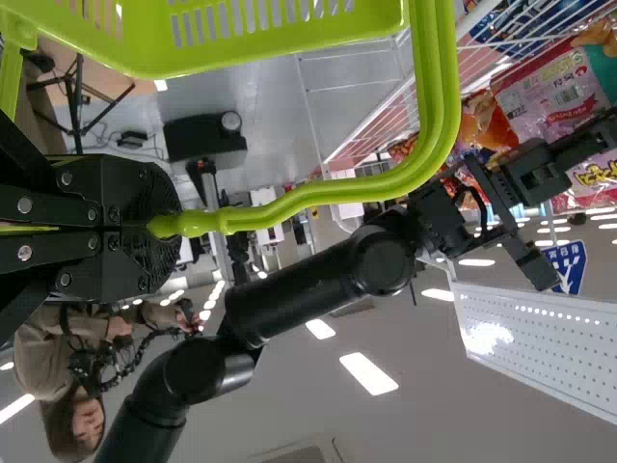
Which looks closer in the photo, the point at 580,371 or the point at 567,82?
the point at 567,82

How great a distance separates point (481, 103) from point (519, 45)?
3.47 inches

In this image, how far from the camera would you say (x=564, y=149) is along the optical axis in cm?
37.8

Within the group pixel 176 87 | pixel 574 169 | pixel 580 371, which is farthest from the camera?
pixel 176 87

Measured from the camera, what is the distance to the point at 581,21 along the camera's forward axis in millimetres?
433

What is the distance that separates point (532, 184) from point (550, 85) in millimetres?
150

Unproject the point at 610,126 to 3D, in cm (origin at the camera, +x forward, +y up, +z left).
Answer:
(34.0, 9.2, -27.5)

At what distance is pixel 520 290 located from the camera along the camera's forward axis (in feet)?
2.278

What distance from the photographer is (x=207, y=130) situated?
9.527 feet

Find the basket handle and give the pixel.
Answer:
[289,201]

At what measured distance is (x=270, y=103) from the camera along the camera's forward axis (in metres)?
3.006

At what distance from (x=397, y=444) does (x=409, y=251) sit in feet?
9.635

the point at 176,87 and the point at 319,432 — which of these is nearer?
the point at 176,87

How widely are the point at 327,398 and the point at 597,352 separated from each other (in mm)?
3525

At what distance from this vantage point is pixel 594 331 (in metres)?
0.560

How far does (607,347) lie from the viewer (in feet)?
1.783

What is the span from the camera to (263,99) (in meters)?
2.886

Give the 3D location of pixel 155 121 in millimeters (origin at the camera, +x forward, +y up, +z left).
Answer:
(2795, 792, 1128)
